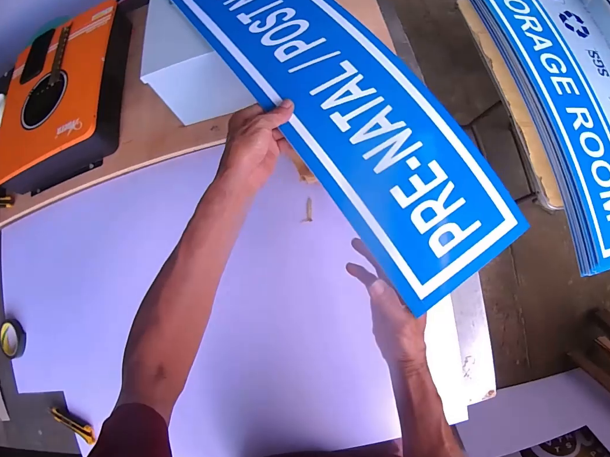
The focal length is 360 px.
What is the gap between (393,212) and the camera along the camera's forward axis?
0.41 meters

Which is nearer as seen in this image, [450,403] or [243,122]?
[243,122]

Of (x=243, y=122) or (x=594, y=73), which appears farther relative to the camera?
(x=594, y=73)

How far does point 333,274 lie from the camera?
1.977 feet

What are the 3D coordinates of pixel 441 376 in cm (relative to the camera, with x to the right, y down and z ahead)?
(23.3, 24.9, 54.4)

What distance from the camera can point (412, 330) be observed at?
1.233 feet

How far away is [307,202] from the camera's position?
642mm

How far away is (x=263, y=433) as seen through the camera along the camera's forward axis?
1.777 ft

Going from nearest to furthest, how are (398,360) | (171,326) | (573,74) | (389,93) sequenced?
(171,326) < (398,360) < (389,93) < (573,74)

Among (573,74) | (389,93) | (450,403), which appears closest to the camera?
(389,93)

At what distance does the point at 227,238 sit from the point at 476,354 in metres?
0.49

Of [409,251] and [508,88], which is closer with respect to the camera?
[409,251]

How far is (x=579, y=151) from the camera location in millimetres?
576

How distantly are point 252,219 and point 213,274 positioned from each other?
0.26 metres

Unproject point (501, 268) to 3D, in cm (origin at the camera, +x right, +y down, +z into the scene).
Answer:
(79.2, 14.2, 128.7)

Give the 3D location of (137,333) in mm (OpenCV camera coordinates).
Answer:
(-180, 104, 339)

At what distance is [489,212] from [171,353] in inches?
15.95

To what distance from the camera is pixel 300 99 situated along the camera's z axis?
0.44m

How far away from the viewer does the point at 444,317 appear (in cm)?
57.7

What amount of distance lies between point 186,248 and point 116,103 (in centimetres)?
52.6

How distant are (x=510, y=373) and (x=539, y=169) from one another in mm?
972

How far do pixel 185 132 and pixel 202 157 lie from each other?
4.37 inches

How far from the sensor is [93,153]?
64.9cm
